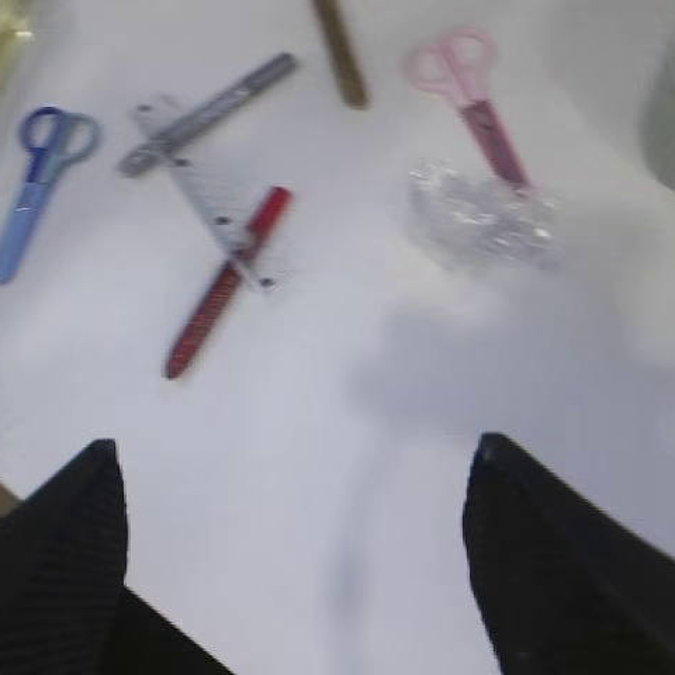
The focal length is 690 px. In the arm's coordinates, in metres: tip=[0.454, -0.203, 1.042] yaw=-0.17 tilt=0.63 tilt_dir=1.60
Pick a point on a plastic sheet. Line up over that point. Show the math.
Plastic sheet: pixel (485, 217)
Spot straight below the gripper: (352, 448)
Error right in the picture ≈ 0.080 m
Error up in the picture ≈ 0.130 m
Picture right, in the arm's axes = (cos(yaw), sin(yaw)) = (cos(-0.17), sin(-0.17)) = (0.986, -0.169)
Picture up, in the arm's axes = (-sin(yaw), cos(yaw)) = (0.169, 0.986)
Move = error right * picture right + error up * picture up = 0.080 * (0.986, -0.169) + 0.130 * (0.169, 0.986) = (0.101, 0.115) m
Target = tip + move = (0.454, -0.203) + (0.101, 0.115) = (0.555, -0.088) m
Length of the move = sqrt(0.101^2 + 0.115^2) = 0.153 m
Already lined up (within 0.02 m)? 0.153 >= 0.02, so no
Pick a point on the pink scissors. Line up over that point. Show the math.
Pink scissors: pixel (471, 99)
Spot straight below the gripper: (352, 448)
Error right in the picture ≈ 0.078 m
Error up in the picture ≈ 0.210 m
Picture right, in the arm's axes = (cos(yaw), sin(yaw)) = (cos(-0.17), sin(-0.17)) = (0.986, -0.169)
Picture up, in the arm's axes = (-sin(yaw), cos(yaw)) = (0.169, 0.986)
Move = error right * picture right + error up * picture up = 0.078 * (0.986, -0.169) + 0.210 * (0.169, 0.986) = (0.112, 0.194) m
Target = tip + move = (0.454, -0.203) + (0.112, 0.194) = (0.566, -0.009) m
Length of the move = sqrt(0.112^2 + 0.194^2) = 0.224 m
Already lined up (within 0.02 m)? 0.224 >= 0.02, so no
